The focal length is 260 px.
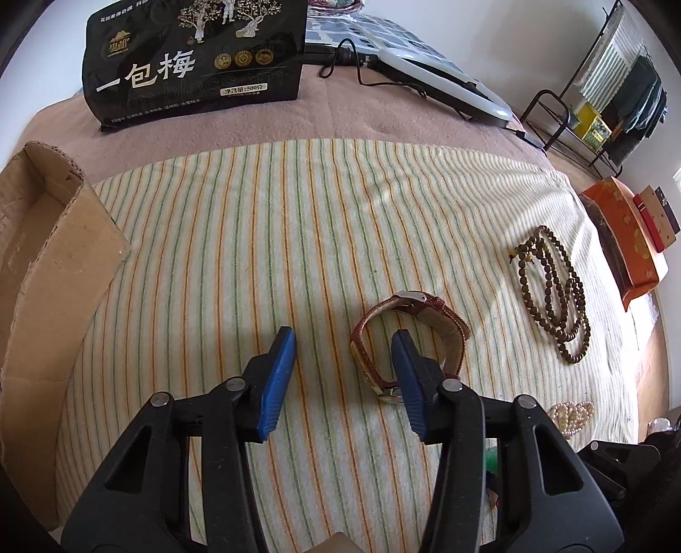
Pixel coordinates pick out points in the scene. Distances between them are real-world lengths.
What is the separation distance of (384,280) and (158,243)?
5.36 inches

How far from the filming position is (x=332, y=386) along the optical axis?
11.6cm

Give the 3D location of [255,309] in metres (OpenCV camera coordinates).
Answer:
(-0.043, 0.021, 0.125)

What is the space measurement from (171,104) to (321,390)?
0.28 m

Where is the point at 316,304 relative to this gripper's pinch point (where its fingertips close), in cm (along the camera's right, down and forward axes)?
(-1.3, -1.6, 0.2)

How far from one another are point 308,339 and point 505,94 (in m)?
2.16

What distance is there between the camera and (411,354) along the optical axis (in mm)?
95

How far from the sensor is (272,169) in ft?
0.56

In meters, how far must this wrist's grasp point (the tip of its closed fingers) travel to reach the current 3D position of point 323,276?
0.03

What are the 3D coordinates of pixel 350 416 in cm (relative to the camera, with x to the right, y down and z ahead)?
(0.4, 7.1, 11.1)

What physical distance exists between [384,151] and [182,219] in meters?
0.16

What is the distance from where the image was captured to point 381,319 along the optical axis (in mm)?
137

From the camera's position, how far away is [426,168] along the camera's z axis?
0.21 meters

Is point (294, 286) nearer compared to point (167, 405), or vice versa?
point (167, 405)

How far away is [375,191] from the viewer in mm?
178

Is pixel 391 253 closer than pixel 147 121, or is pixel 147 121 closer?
pixel 391 253

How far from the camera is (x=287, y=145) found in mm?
181

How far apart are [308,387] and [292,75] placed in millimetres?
259

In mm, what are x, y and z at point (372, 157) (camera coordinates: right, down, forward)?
(25, -89, 197)

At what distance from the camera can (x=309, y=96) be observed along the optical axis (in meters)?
0.24

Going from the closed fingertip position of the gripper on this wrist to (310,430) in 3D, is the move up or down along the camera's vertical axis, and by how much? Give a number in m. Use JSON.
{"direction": "down", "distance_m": 0.041}

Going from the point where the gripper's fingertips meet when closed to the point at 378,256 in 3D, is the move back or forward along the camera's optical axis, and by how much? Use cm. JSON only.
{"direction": "forward", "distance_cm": 2.3}

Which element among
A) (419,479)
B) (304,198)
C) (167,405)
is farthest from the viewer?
(304,198)

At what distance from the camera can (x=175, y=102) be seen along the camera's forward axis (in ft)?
0.58

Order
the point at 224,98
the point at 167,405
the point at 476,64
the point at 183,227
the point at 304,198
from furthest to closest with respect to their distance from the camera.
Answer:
the point at 476,64 > the point at 224,98 > the point at 304,198 > the point at 183,227 > the point at 167,405

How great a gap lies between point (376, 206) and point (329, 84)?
205mm

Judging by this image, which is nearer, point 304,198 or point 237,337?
point 237,337
